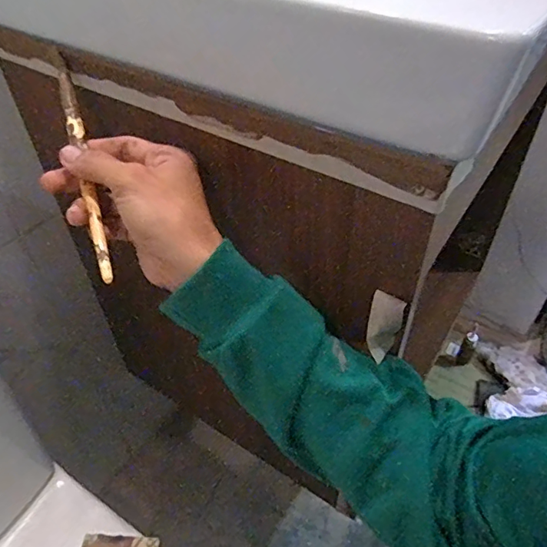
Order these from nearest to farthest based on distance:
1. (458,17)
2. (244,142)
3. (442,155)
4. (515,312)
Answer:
(442,155) < (244,142) < (458,17) < (515,312)

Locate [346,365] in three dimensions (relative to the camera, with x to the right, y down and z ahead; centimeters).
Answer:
(5.3, 6.5, 34.5)

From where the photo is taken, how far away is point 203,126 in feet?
1.165

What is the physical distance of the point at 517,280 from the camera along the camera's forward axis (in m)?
1.072

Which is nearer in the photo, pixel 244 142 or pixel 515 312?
pixel 244 142

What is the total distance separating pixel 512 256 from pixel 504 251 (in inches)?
0.74

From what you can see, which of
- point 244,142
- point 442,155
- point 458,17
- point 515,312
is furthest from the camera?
point 515,312

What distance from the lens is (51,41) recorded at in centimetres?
39.8

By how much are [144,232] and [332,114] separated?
13.9 cm

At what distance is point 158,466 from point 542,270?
0.867 m

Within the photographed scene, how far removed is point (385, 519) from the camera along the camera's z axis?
34.5cm

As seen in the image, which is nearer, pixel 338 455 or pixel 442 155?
pixel 442 155

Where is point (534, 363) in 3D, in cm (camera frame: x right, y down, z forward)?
(59.0, 20.1, 107.9)

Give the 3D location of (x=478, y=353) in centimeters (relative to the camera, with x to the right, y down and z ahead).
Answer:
(46.1, 17.9, 107.7)

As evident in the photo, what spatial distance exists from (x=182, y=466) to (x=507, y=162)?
2.354 feet

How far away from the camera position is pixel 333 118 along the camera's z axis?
0.935 feet

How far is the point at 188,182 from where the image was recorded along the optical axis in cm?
33.1

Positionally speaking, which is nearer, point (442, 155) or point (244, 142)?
point (442, 155)

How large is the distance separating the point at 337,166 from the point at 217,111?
0.097 metres

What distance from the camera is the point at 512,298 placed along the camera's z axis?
3.609 feet

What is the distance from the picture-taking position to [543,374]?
3.461ft

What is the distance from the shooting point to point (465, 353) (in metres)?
1.082

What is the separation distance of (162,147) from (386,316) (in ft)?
0.664
